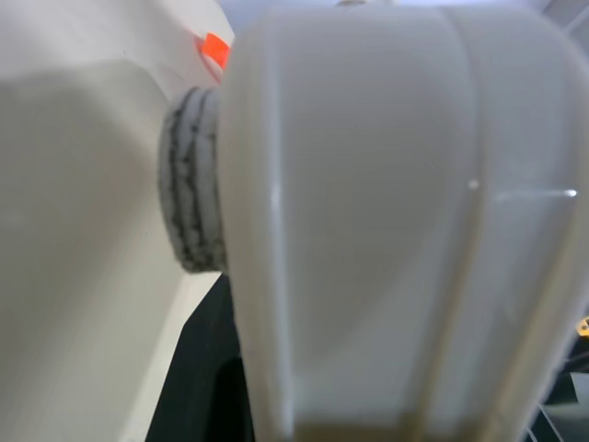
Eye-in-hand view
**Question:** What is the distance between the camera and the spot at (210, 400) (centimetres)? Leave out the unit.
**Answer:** 6.0

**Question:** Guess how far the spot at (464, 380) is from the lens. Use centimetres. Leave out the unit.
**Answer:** 6.7

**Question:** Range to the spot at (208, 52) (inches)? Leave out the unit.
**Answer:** 15.1

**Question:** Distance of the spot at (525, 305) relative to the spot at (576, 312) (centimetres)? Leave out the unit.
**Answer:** 0.8

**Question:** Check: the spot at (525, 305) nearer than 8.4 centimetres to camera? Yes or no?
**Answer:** yes

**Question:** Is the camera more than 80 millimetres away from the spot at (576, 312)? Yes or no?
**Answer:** no

